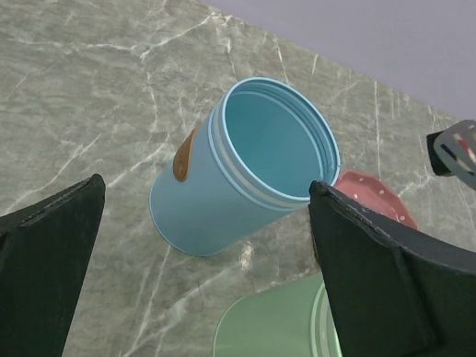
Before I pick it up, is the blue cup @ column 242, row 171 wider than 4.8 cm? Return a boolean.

true

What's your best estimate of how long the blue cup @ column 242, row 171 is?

18.2 cm

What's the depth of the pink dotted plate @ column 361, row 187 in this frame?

51.1 cm

